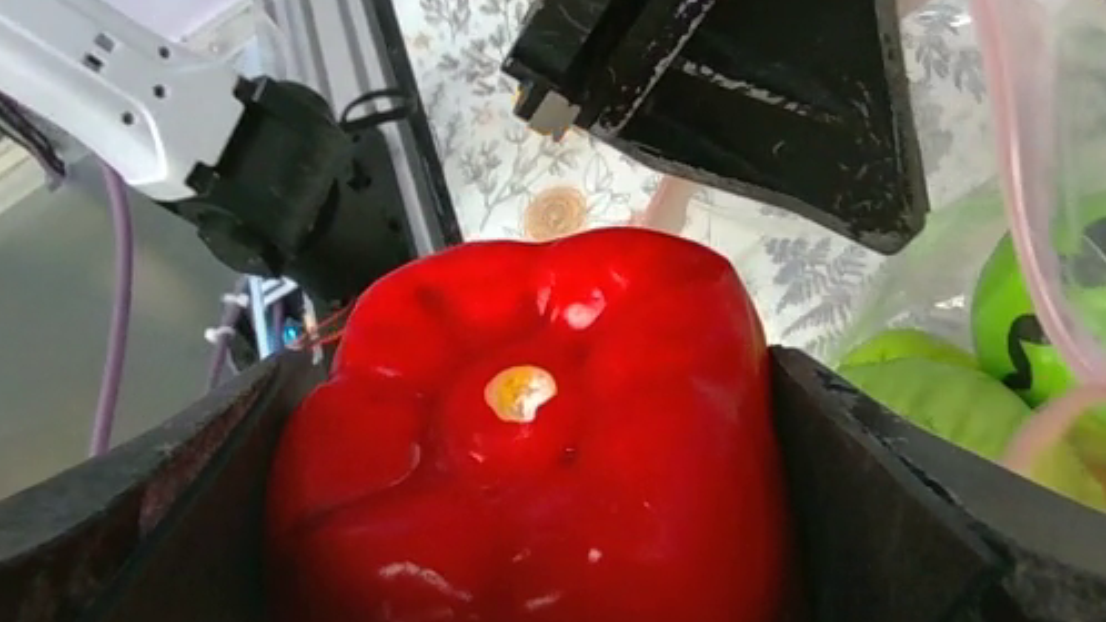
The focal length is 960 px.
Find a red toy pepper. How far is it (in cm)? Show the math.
Pixel: (534, 483)
Edges: (269, 513), (783, 483)
Apparent span = sqrt((783 - 269)^2 + (513 - 483)^2) = 515 px
True span ≈ 6.2 cm
Distance from the camera = focal length * true span / apparent span = 960 * 6.2 / 515 = 11.6 cm
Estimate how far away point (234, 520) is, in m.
0.109
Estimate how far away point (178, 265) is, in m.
0.658
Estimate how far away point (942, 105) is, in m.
0.460
